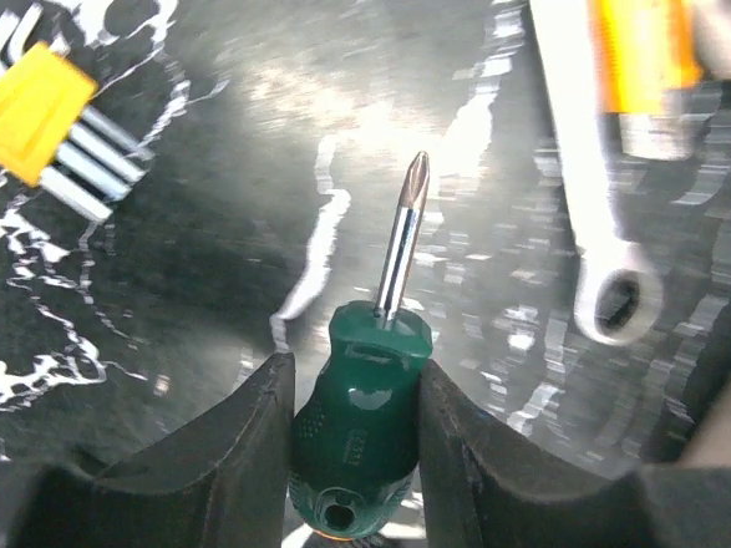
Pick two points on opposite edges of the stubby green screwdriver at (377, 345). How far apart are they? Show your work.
True size ≈ 2.5 cm
Edge pixels: (330, 339), (431, 352)
Size in the image = sqrt((431 - 330)^2 + (352 - 339)^2) = 102 px
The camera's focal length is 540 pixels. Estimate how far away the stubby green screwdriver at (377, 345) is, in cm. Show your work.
Distance from the camera = focal length * true size / size in the image = 540 * 2.5 / 102 = 13.2 cm
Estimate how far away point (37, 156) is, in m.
0.148
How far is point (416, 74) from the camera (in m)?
0.176
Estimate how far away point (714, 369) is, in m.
0.259
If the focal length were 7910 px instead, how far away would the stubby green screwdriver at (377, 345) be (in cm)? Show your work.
Distance from the camera = focal length * true size / size in the image = 7910 * 2.5 / 102 = 193.9 cm
